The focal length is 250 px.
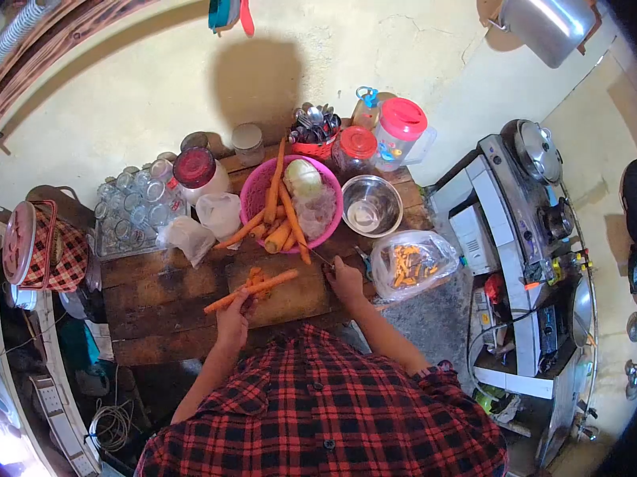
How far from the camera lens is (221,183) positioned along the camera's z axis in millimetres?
577

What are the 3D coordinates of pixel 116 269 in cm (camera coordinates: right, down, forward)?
(-66.6, 11.0, 60.5)

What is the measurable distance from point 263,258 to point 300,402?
18.50 inches

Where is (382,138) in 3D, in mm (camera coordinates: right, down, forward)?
(180, -274, 619)

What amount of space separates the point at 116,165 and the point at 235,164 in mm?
433

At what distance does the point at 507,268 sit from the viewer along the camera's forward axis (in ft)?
3.454

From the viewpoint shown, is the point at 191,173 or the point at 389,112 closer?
the point at 191,173

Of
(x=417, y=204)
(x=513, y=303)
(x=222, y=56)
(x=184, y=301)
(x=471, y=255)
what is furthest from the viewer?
(x=471, y=255)

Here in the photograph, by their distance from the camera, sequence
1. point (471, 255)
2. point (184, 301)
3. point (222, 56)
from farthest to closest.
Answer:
point (471, 255) > point (184, 301) > point (222, 56)

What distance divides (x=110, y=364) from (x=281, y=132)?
1.636m

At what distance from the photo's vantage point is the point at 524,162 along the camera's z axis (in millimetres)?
898

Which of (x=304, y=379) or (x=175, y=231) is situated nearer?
(x=304, y=379)

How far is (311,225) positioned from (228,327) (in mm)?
301

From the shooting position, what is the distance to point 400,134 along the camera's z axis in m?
0.577

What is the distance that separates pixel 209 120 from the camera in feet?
1.815

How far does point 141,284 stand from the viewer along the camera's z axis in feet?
1.917

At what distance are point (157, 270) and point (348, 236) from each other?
22.75 inches

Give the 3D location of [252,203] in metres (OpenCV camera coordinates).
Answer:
(-0.178, -0.096, 0.641)

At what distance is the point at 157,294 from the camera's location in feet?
1.915

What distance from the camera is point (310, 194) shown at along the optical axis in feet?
2.015

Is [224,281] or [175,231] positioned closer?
[175,231]

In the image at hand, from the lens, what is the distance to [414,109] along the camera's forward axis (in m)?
0.558

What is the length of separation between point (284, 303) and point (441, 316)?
132.8 cm
